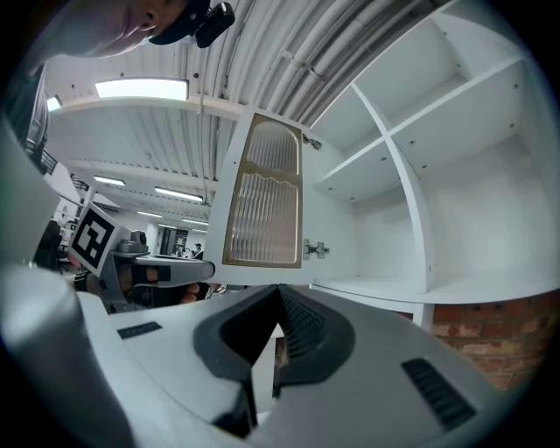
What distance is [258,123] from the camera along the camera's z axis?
16.77 inches

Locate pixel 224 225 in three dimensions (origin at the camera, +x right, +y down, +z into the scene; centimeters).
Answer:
(-13.5, 1.2, 30.7)

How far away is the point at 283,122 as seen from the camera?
478 mm

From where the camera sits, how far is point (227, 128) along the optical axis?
4.897 feet

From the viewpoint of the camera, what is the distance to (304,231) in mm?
389

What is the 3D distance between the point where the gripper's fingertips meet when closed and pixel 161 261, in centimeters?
13.4

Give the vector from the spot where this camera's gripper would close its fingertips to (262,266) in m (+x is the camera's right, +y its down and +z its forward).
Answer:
(-0.036, 0.063, 0.214)

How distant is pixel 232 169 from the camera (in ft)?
1.138

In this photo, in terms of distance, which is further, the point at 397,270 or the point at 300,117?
the point at 300,117

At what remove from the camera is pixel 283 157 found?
43.2cm

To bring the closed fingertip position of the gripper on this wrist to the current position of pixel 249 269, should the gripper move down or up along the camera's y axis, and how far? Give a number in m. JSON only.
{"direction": "down", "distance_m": 0.066}

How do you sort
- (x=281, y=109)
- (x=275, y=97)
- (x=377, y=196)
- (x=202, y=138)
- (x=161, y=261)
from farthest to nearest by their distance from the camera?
1. (x=202, y=138)
2. (x=281, y=109)
3. (x=275, y=97)
4. (x=377, y=196)
5. (x=161, y=261)

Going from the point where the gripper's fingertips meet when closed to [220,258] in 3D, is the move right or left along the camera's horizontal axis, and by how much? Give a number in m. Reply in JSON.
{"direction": "left", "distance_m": 0.132}

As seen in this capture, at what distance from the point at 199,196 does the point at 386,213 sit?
350.4cm

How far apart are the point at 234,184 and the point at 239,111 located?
1364 millimetres

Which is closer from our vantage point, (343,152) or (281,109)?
(343,152)

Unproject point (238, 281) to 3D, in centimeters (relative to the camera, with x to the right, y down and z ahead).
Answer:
(-9.8, 14.4, 28.8)

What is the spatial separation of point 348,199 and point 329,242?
0.704ft

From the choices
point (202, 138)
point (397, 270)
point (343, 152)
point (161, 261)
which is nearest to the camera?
point (161, 261)

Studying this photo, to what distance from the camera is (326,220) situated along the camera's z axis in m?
0.436

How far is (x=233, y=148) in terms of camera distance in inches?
14.29

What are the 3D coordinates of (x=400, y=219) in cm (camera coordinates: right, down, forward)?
(39.7, -0.4, 34.7)

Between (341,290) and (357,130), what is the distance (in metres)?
0.647

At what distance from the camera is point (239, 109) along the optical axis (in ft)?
3.742

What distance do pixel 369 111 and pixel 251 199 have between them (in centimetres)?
39.8

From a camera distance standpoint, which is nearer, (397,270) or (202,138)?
(397,270)

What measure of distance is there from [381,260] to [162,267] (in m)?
0.560
